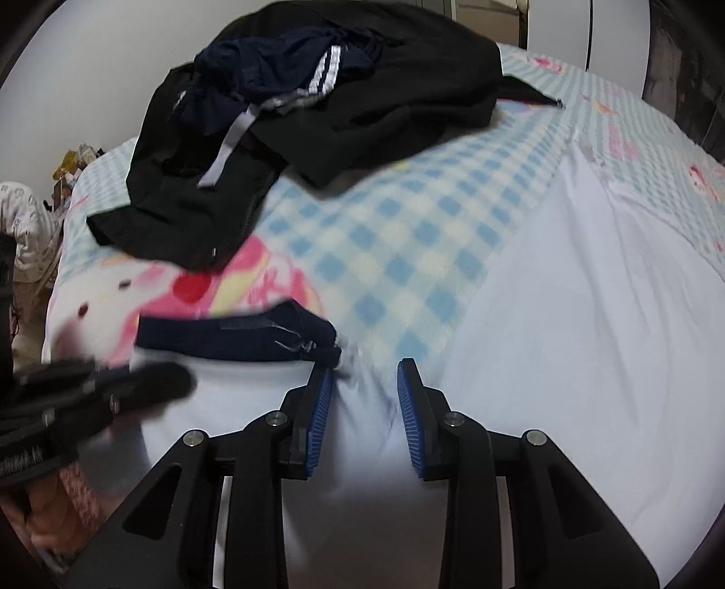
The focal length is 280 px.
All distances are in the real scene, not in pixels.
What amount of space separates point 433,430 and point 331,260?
10.0 centimetres

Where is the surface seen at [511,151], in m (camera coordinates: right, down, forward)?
(0.148, -0.141, 0.217)

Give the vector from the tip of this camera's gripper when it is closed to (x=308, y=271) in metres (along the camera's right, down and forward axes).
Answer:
(-0.028, -0.049, 0.013)

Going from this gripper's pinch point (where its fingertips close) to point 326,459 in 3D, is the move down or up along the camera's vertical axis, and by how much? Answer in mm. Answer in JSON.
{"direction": "down", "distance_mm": 32}

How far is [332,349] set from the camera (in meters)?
0.112

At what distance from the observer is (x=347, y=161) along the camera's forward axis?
7.62 inches

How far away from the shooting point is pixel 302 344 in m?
0.111

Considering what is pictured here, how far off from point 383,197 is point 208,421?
0.532ft

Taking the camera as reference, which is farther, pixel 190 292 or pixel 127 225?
pixel 127 225

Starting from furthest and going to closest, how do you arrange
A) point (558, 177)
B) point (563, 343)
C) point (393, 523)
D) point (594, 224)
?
point (558, 177) > point (594, 224) > point (563, 343) > point (393, 523)

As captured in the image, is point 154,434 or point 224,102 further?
point 224,102

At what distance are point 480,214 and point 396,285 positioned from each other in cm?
7.9

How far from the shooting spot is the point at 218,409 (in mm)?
105

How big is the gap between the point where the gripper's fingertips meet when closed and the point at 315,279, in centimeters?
5.2

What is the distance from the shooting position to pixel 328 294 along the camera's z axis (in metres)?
0.134

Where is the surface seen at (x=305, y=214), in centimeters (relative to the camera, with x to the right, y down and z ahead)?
(-3.8, -5.5, 18.3)

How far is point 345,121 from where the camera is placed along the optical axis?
205 mm

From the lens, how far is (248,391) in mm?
111

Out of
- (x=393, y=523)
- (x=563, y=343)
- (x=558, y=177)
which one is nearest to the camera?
(x=393, y=523)

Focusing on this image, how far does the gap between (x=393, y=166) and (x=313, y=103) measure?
0.107 m

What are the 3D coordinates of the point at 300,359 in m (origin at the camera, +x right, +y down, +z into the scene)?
(-0.025, 0.027, 0.113)

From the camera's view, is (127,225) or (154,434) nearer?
(154,434)

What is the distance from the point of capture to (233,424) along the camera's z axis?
0.103 m

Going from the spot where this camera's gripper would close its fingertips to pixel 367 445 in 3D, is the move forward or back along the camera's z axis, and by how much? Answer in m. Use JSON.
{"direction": "back", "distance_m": 0.025}

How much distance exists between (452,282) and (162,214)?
259mm

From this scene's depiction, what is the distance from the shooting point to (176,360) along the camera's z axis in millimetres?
108

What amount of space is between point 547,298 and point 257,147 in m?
0.274
